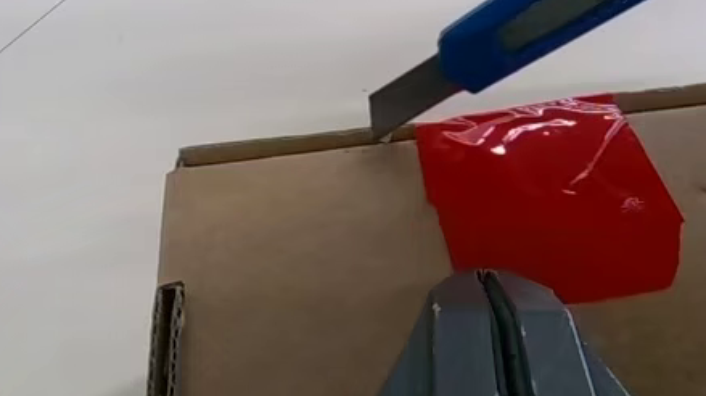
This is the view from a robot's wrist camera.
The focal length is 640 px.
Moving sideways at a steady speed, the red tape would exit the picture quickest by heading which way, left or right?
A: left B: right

B: right

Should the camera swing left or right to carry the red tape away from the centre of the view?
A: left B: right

A: left

